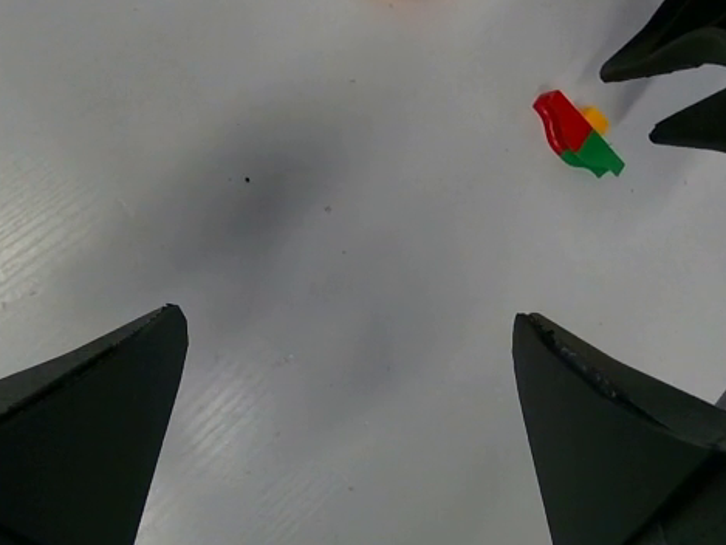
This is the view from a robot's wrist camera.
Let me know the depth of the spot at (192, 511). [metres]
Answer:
0.282 metres from the camera.
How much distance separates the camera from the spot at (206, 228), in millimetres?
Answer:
The depth is 275 millimetres.
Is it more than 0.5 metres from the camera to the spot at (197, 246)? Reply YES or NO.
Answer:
NO
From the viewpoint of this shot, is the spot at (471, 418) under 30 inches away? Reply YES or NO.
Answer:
YES
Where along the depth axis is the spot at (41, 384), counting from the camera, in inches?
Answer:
3.8 inches.
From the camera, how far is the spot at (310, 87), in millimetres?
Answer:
The spot at (310, 87) sits about 289 millimetres away.
